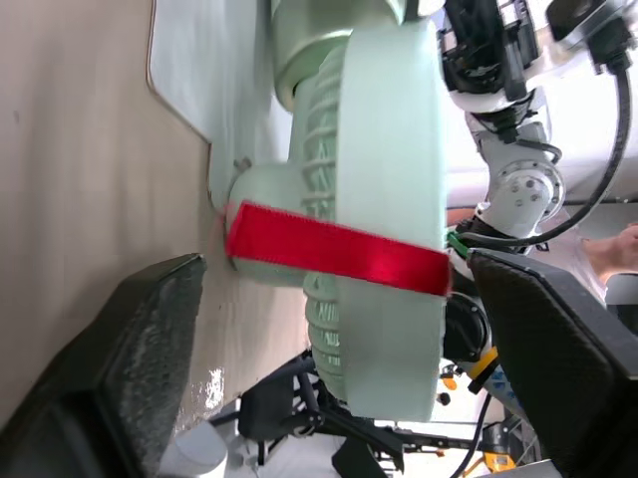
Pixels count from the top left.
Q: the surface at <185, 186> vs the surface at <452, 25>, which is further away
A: The farther one is the surface at <452, 25>.
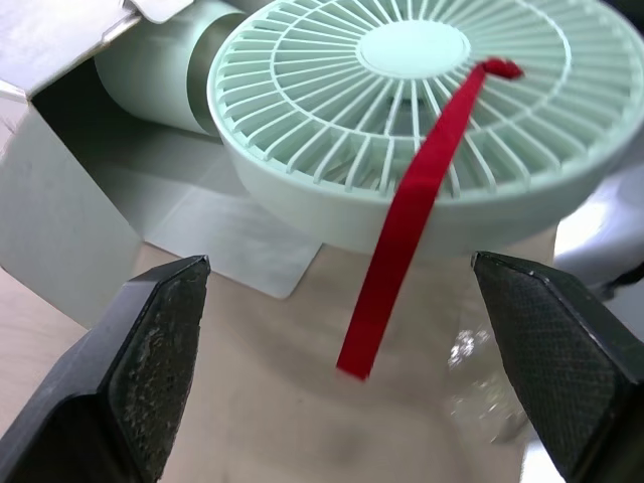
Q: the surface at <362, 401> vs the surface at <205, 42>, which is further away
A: The farther one is the surface at <205, 42>.
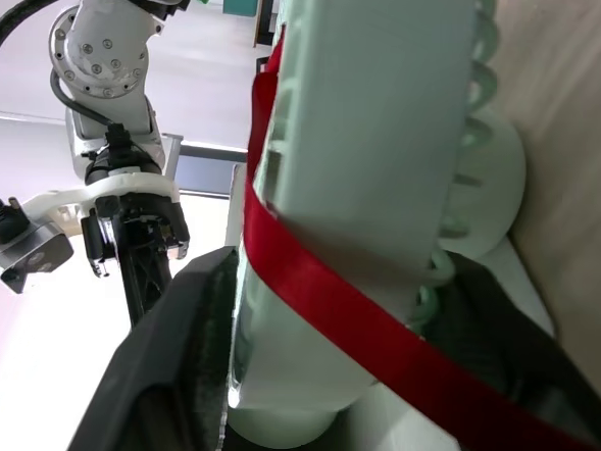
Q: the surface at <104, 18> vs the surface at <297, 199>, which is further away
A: The farther one is the surface at <104, 18>.
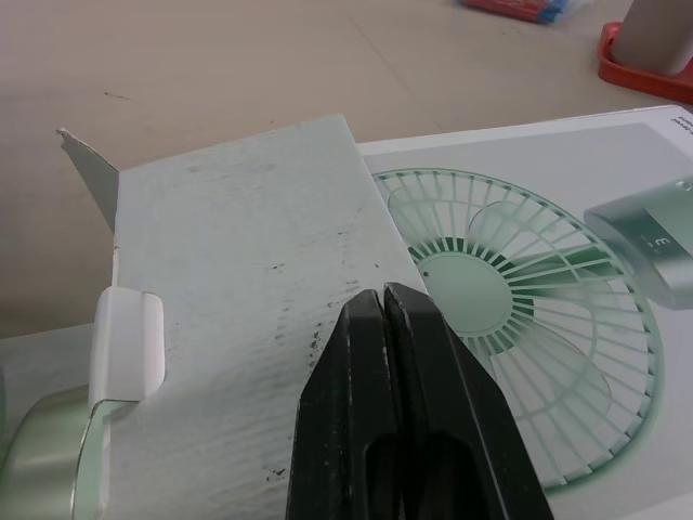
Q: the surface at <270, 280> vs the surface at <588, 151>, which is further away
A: The farther one is the surface at <588, 151>.
